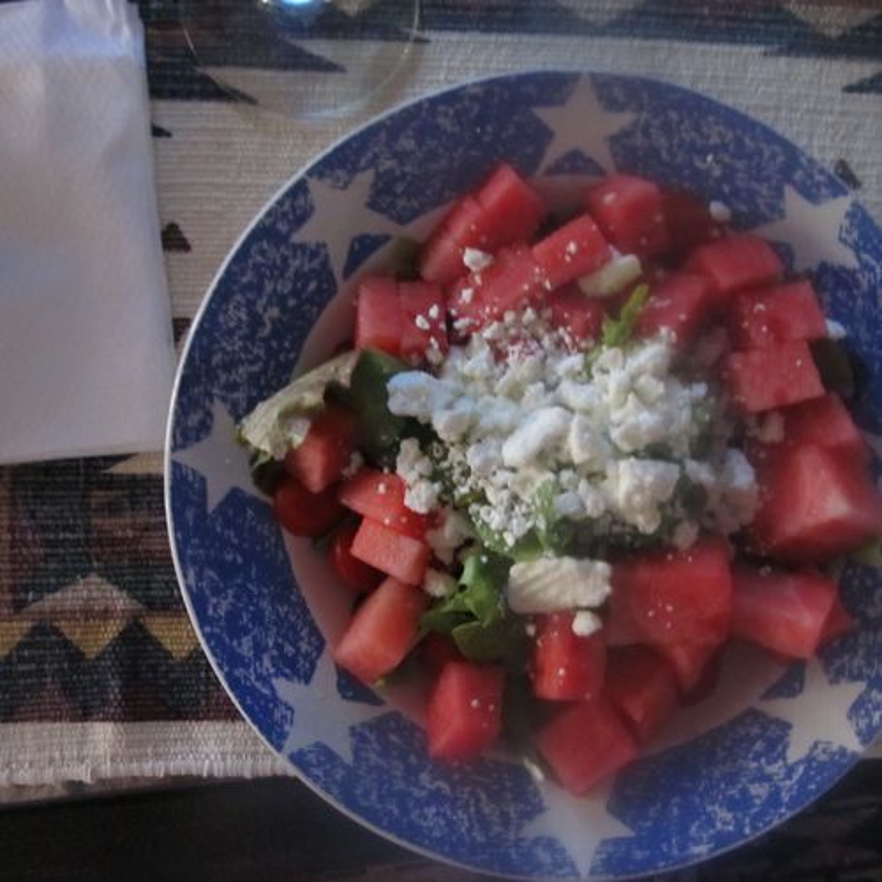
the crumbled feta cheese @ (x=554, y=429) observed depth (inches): 21.8
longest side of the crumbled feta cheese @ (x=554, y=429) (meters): 0.105
